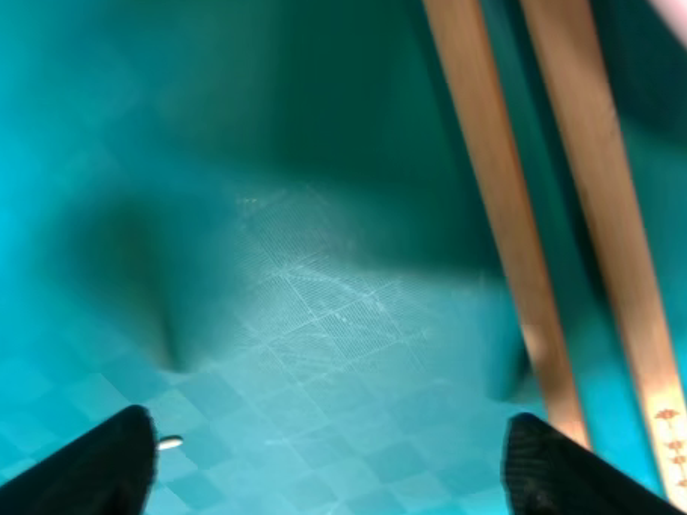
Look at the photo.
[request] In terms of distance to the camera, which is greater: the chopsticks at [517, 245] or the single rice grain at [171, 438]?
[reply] The single rice grain.
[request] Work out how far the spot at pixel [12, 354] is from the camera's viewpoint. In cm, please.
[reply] Around 10.6 cm.
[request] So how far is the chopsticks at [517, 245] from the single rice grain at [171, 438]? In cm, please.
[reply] Around 9.0 cm.
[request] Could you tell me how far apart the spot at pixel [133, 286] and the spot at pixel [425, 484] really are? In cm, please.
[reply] Around 8.2 cm.
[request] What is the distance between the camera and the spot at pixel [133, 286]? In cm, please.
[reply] Around 9.6 cm.
